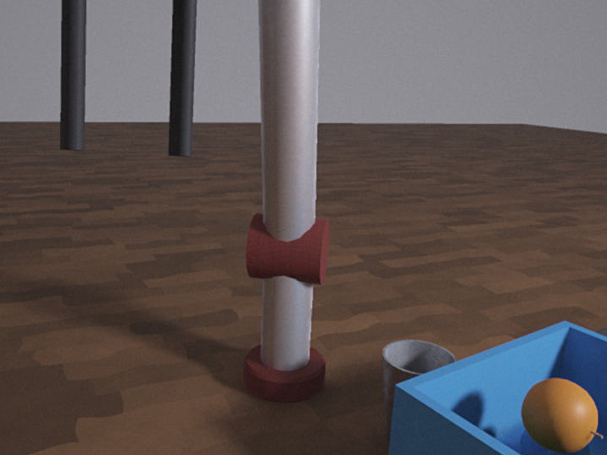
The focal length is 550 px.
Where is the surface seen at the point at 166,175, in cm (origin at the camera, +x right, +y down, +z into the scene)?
(-55.8, -21.1, 224.2)

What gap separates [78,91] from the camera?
23.3cm

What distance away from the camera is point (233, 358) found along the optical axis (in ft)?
2.692

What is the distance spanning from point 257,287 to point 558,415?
26.29 inches

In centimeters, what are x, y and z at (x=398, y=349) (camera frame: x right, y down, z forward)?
(11.3, 14.6, 66.7)

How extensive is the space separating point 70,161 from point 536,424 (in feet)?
7.816

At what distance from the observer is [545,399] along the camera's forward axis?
1.750 ft

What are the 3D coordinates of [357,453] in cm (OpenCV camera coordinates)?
(6.0, 25.5, 62.7)

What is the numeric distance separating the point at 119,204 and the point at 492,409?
137.2 centimetres

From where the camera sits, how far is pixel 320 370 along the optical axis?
28.91 inches

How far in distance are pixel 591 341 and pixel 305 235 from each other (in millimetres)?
368

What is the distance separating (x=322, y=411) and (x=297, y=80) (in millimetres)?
406

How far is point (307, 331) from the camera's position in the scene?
73.0 cm

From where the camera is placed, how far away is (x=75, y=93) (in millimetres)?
233

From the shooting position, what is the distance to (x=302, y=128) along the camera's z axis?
0.616 metres

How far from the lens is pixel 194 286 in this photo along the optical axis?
1.089 metres

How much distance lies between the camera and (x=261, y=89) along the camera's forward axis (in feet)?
2.018

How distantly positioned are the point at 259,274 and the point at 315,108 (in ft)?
0.723
